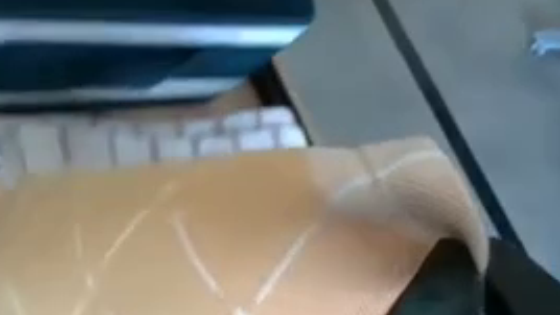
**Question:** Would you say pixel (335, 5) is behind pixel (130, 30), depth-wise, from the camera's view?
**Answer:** Yes.

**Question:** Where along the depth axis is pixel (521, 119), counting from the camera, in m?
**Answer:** 2.16 m.

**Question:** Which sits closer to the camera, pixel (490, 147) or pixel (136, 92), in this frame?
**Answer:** Pixel (136, 92).

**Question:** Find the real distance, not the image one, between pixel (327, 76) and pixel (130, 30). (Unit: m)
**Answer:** 1.42 m.

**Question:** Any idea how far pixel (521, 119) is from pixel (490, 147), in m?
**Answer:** 0.24 m.

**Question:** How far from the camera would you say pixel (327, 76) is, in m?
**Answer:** 1.85 m.

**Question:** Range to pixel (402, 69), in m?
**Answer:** 2.01 m.

